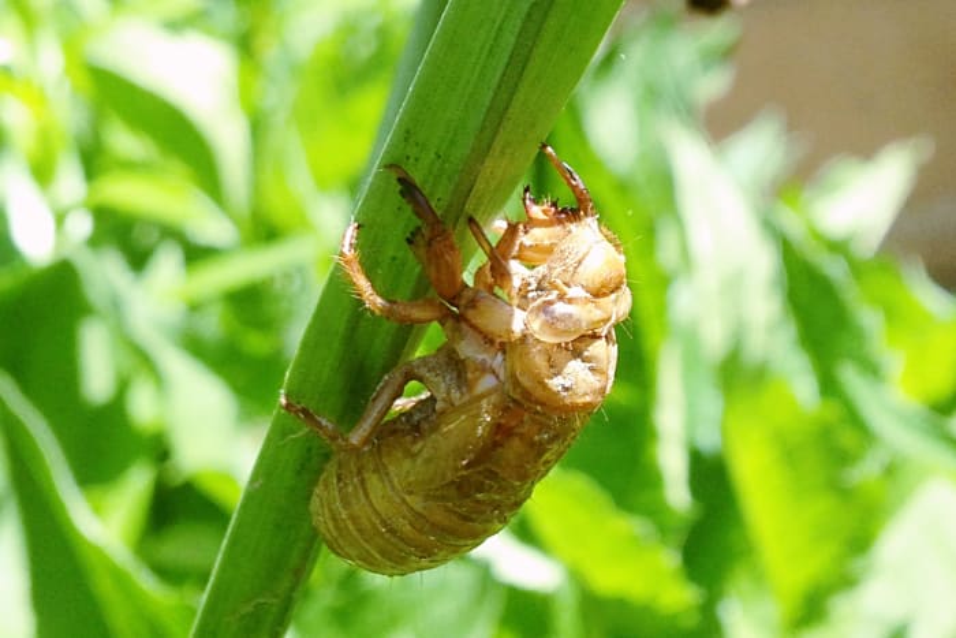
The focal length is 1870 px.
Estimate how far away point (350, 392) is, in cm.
8.8
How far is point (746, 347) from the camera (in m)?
0.148
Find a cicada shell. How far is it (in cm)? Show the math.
Position in the image: (474, 383)
Edge pixels: (363, 567), (589, 194)
Span in pixels = √((589 − 363)² + (567 − 194)²) = 436 px
Physical span ≈ 2.7 cm
Distance from the camera = focal length × physical span / span in pixels = 1870 × 2.7 / 436 = 11.6 cm
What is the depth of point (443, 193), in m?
0.083
